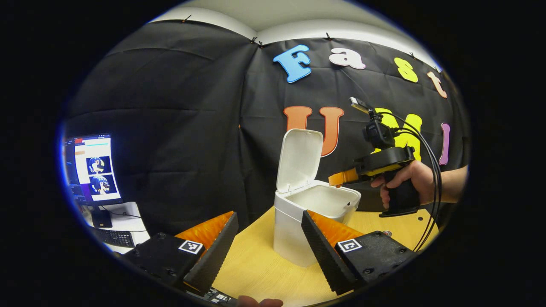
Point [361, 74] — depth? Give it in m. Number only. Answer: 0.492
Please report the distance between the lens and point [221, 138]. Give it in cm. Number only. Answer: 69.7
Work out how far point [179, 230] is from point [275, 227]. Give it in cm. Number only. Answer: 68.5
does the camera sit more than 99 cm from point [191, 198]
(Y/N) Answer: N
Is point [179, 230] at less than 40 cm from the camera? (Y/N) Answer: N
